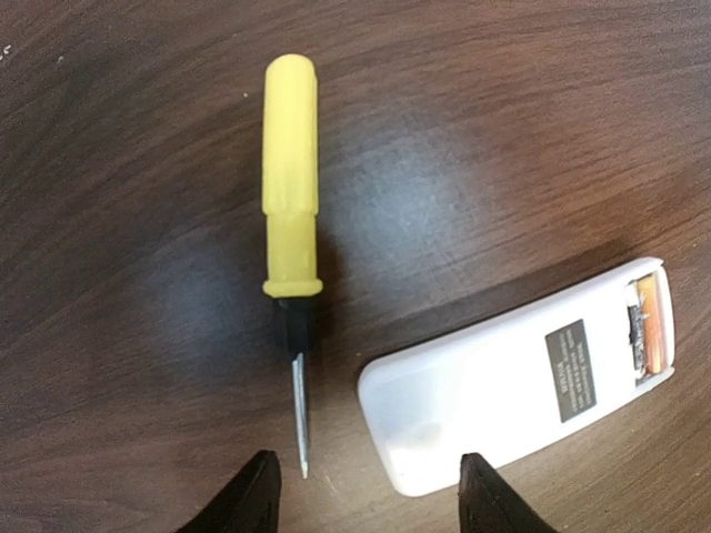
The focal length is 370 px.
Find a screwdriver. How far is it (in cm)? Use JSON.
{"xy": [290, 147], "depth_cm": 10.9}
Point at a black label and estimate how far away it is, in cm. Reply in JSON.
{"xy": [569, 354], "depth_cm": 11.6}
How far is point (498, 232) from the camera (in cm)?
13.0
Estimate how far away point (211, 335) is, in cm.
12.9
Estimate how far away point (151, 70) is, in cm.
12.0
